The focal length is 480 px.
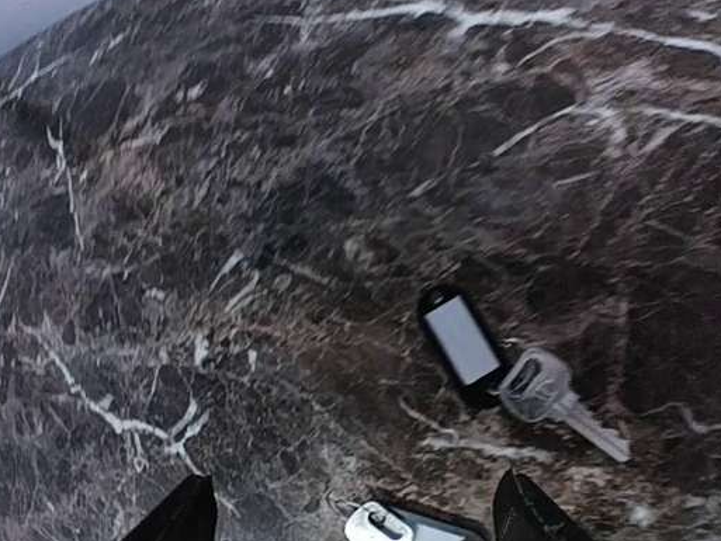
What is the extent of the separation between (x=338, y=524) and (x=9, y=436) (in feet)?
0.85

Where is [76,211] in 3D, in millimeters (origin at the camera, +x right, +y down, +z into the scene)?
(-198, -40, 294)

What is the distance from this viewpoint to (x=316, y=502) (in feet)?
0.58

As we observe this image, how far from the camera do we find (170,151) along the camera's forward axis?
0.882 feet

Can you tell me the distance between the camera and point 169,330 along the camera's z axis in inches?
9.02

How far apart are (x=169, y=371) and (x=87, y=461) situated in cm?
8.4

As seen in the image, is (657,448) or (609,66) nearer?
(657,448)

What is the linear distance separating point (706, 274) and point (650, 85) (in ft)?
0.28

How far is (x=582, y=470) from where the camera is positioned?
0.14 metres

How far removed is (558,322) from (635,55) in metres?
0.13

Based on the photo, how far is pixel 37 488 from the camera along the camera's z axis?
241 mm

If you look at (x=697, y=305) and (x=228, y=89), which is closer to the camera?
(x=697, y=305)

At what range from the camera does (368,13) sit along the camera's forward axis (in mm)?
240

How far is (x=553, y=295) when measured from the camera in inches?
6.50

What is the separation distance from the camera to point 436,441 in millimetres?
166

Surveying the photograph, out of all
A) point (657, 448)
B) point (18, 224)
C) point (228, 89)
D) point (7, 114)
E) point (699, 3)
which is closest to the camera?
point (657, 448)

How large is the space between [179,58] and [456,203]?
231 mm

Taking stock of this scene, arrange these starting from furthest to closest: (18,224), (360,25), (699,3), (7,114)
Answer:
(7,114) → (18,224) → (360,25) → (699,3)

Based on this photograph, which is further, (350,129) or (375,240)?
(350,129)

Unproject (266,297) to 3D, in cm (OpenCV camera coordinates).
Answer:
(-4.2, 1.2, 21.1)

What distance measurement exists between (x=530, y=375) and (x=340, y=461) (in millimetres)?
79

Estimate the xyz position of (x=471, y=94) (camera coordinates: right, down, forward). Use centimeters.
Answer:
(5.0, -7.8, 20.1)

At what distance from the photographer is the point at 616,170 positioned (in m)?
0.17
